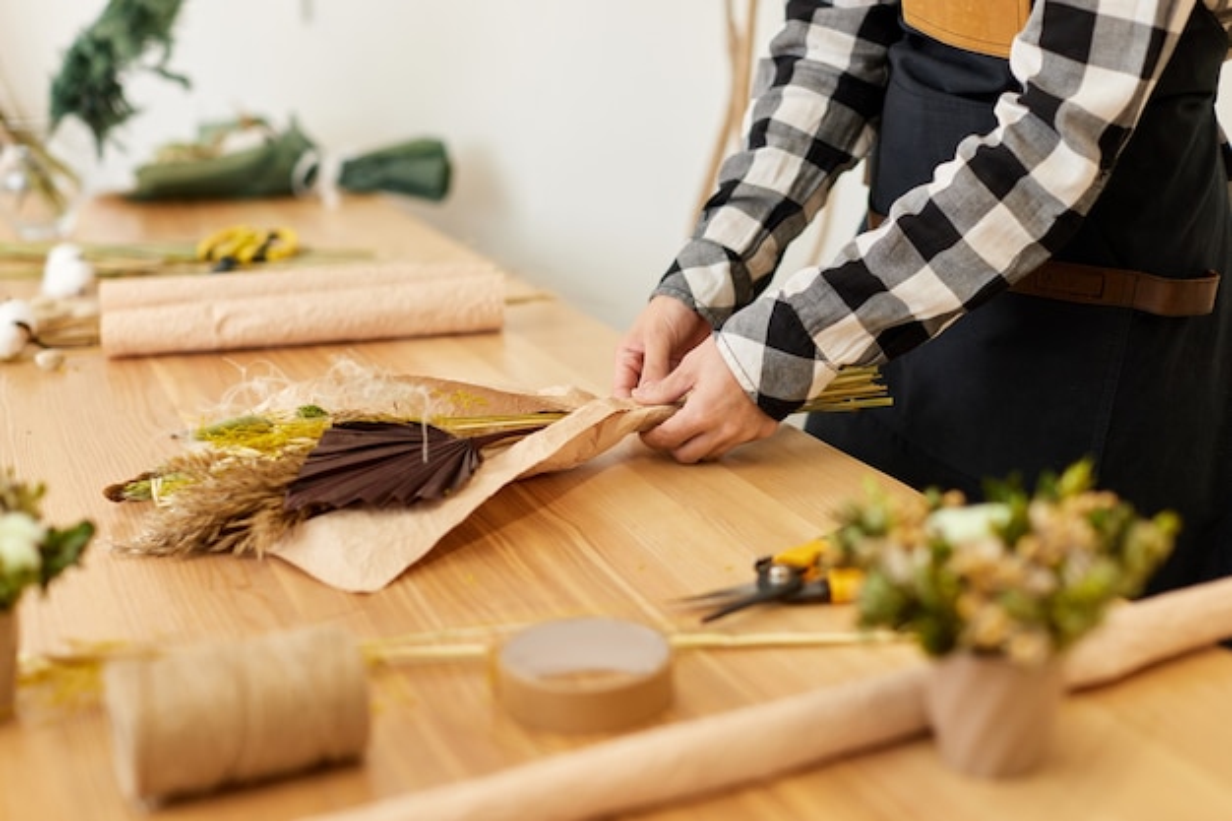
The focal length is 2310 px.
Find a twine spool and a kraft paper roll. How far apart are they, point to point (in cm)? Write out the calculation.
Twine spool: pixel (237, 711), depth ≈ 135.2 cm
Kraft paper roll: pixel (296, 306), depth ≈ 225.2 cm
Gap across the image ≈ 29.2 cm
Depth gap = 225.2 - 135.2 = 90.0 cm
Total distance = √(gap across the image² + depth gap²) = √(29.2² + 90.0²) = 94.6 cm
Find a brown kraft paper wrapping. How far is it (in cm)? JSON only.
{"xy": [424, 524], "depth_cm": 169.3}
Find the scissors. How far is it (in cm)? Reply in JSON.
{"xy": [786, 581], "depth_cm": 159.0}
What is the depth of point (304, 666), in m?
1.376
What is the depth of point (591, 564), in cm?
167.3
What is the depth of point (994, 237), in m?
1.802
